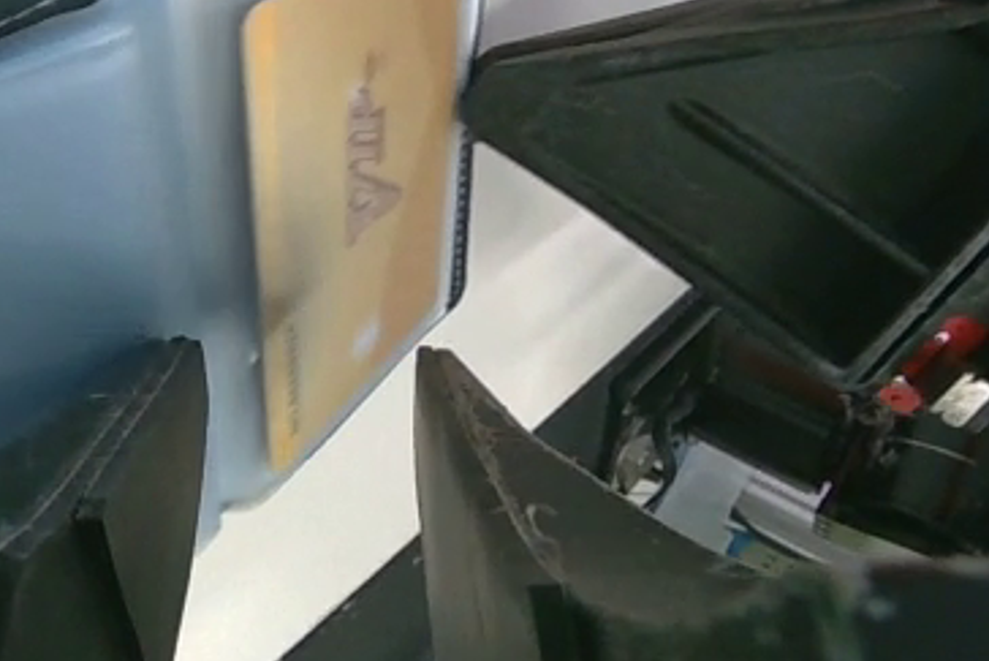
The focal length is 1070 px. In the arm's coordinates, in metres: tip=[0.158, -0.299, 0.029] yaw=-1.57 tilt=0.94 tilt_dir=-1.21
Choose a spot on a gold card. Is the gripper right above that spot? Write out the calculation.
Gold card: pixel (354, 47)
Where the gripper would land: (232, 318)
Offset right in the image: about 0.026 m
Offset up in the image: about 0.034 m
Image right, in the arm's axes = (cos(yaw), sin(yaw)) = (cos(-1.57), sin(-1.57)) = (0.001, -1.000)
Image up, in the arm's axes = (-sin(yaw), cos(yaw)) = (1.000, 0.001)
Move = offset right * image right + offset up * image up = 0.026 * (0.001, -1.000) + 0.034 * (1.000, 0.001) = (0.034, -0.026) m
New position = tip + move = (0.158, -0.299) + (0.034, -0.026) = (0.192, -0.325) m
Distance to move = sqrt(0.034^2 + (-0.026)^2) = 0.043 m
Lined up (within 0.02 m)? 0.043 >= 0.02, so no
